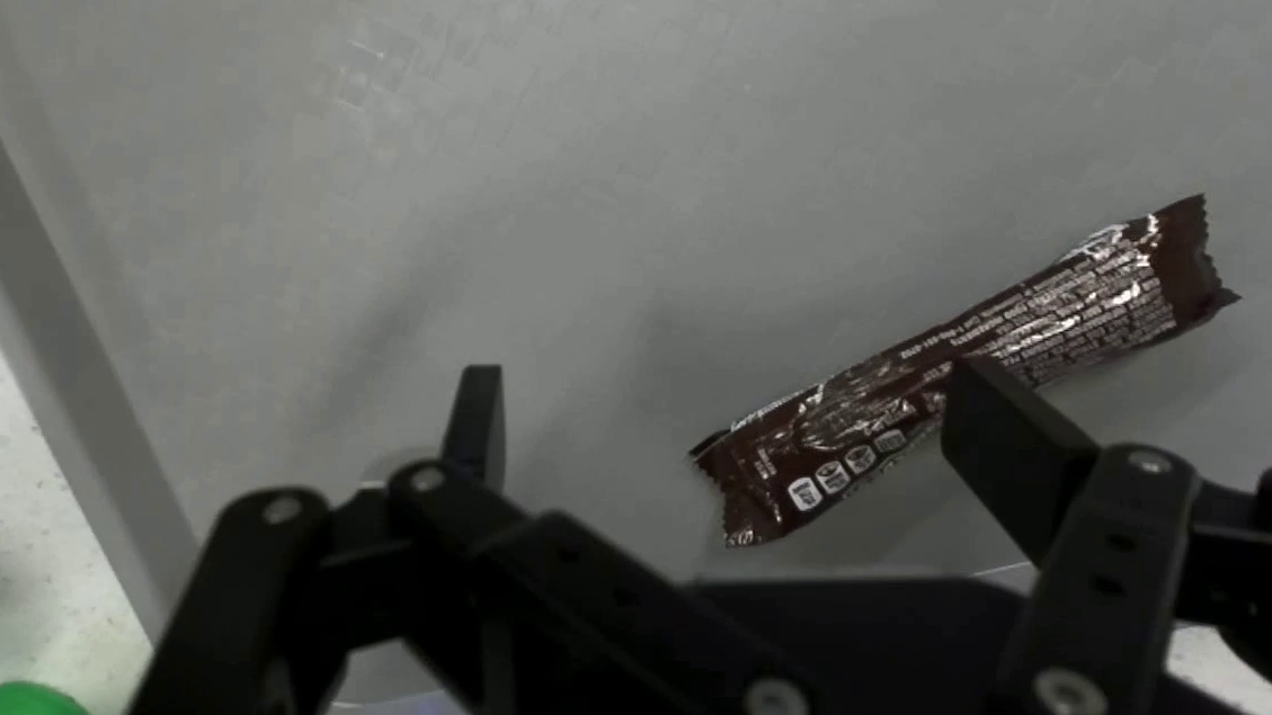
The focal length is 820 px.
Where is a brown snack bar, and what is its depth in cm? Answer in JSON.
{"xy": [1131, 288], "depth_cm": 19.5}
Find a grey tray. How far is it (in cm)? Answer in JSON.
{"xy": [335, 150], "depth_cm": 23.3}
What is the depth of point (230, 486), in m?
0.266
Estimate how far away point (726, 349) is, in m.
0.236
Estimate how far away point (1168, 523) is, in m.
0.094
